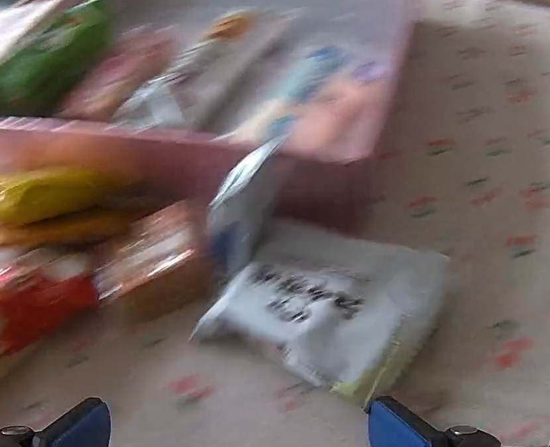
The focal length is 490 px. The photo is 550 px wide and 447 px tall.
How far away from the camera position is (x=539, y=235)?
19.3 cm

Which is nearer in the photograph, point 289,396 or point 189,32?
point 289,396

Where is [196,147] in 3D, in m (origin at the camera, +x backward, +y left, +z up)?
(-0.196, 0.031, 0.031)

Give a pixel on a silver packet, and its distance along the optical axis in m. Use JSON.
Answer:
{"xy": [246, 207], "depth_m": 0.172}

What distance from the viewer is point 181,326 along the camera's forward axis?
7.57 inches

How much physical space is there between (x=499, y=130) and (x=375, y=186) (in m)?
0.079

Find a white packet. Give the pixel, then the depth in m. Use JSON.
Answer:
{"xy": [325, 313], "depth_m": 0.164}

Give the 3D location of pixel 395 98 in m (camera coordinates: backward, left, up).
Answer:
(-0.261, -0.066, 0.070)

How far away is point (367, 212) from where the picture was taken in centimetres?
21.4

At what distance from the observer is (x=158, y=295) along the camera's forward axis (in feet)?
0.622

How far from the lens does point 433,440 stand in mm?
90

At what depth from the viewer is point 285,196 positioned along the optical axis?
200 millimetres

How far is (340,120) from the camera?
0.235 m

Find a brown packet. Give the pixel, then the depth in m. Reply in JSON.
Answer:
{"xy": [158, 260], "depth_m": 0.189}

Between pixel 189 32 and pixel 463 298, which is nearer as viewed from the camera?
pixel 463 298

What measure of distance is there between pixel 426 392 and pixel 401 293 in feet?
0.119

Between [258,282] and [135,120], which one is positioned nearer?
[258,282]

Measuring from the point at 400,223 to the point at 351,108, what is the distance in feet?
0.223

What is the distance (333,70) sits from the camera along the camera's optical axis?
250 millimetres

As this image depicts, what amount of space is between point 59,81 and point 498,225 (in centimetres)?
24.2
